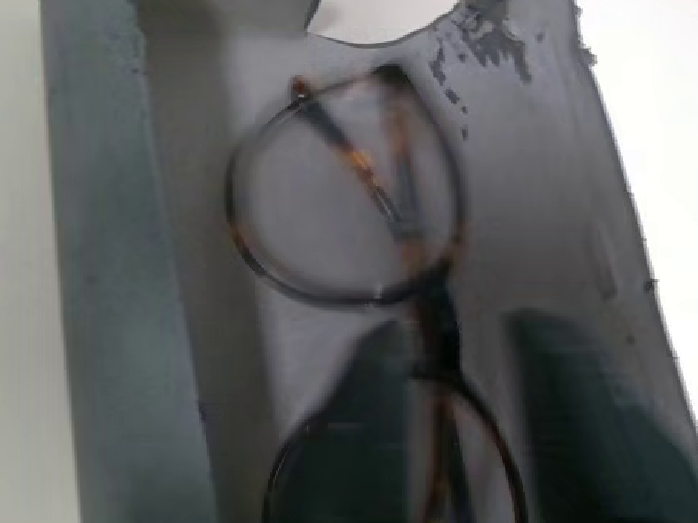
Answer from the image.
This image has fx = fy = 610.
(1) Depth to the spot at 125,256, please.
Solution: 0.086 m
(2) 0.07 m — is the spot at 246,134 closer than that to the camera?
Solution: no
